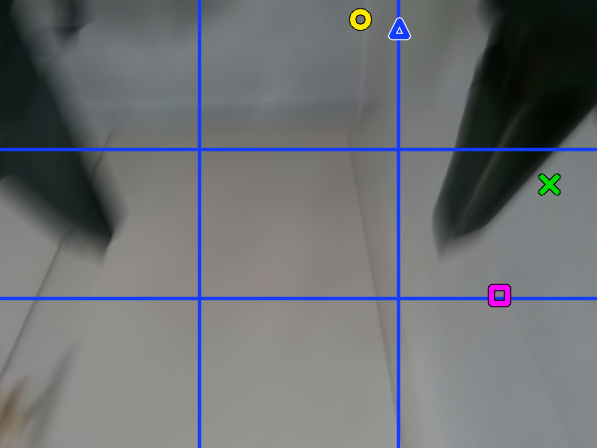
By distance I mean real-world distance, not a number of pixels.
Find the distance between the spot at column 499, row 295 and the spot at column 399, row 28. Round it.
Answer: 14 inches.
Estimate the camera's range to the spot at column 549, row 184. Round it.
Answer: 8 inches.
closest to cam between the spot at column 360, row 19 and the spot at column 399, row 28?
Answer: The spot at column 399, row 28.
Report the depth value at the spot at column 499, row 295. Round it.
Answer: 11 inches.
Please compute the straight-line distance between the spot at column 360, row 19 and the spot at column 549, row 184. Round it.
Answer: 22 inches.
